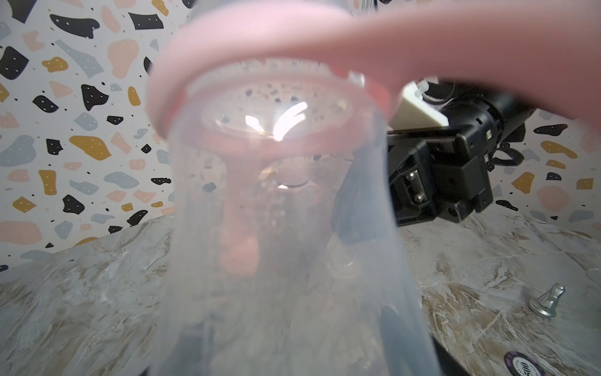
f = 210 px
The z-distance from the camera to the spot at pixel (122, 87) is 42.7 cm.
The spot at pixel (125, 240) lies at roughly 47.1 cm from the camera.
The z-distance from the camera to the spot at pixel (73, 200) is 44.3 cm.
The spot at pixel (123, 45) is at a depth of 40.5 cm.
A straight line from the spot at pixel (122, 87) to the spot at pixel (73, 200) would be 24.6 cm long.
